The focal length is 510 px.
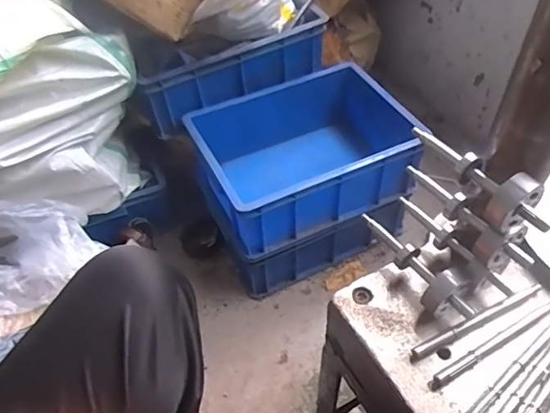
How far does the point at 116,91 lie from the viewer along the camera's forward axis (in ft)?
3.015

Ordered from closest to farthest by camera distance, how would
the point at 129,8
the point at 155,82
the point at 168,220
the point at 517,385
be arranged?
1. the point at 517,385
2. the point at 129,8
3. the point at 155,82
4. the point at 168,220

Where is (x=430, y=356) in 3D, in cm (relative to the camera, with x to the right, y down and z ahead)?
(15.6, 15.0, 49.3)

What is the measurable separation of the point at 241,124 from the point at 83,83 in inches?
12.77

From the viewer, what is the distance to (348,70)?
3.641 feet

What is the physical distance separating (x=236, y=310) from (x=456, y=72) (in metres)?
0.837

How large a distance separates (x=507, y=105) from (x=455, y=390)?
267 millimetres

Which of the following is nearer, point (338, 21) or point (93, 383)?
point (93, 383)

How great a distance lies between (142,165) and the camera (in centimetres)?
114.9

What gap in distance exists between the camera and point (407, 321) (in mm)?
521

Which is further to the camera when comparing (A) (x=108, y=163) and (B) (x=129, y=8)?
(A) (x=108, y=163)

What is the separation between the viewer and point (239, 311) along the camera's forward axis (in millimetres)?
1034

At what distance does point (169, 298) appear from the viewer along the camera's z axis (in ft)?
1.675

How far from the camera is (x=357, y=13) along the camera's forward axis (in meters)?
1.320

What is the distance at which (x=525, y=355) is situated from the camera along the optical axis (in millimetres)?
482

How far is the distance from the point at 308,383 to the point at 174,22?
0.684m

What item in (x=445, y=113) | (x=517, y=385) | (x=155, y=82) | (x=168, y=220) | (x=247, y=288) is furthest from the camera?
(x=445, y=113)

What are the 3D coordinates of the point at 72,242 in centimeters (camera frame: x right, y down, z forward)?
(-36.7, 6.5, 92.9)

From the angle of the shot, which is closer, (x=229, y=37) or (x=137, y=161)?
(x=229, y=37)

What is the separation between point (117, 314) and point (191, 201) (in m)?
0.700

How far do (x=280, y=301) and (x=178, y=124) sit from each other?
0.412 m

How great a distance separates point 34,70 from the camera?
0.844 meters

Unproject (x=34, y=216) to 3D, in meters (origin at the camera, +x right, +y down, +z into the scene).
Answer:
(-0.433, 0.020, 0.930)
